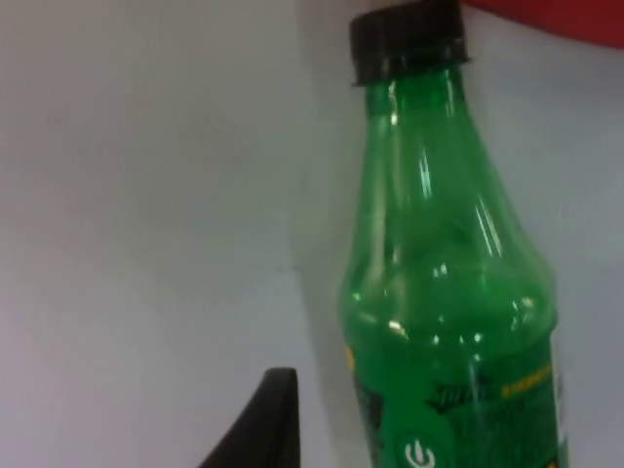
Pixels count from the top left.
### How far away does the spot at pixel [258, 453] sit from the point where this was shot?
It's roughly 8.3 centimetres from the lens.

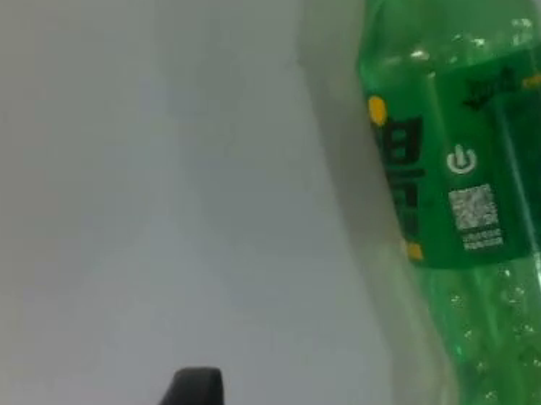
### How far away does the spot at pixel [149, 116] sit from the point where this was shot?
It's roughly 28.5 centimetres from the lens.

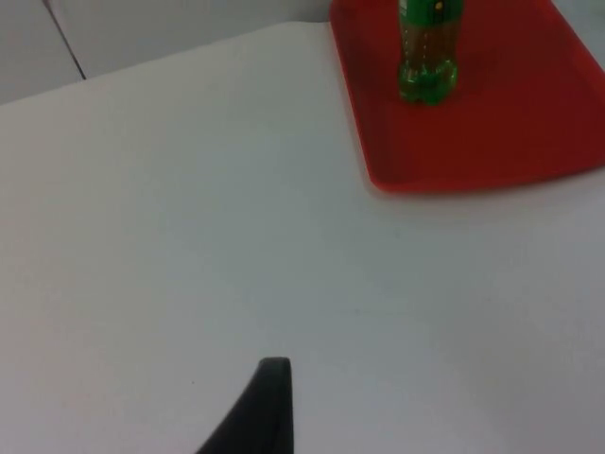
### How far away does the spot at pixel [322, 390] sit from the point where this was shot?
It's roughly 43.1 centimetres from the lens.

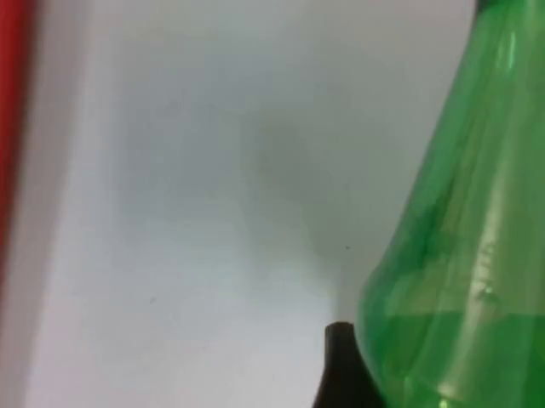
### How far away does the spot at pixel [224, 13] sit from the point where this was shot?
It's roughly 13.4 centimetres from the lens.

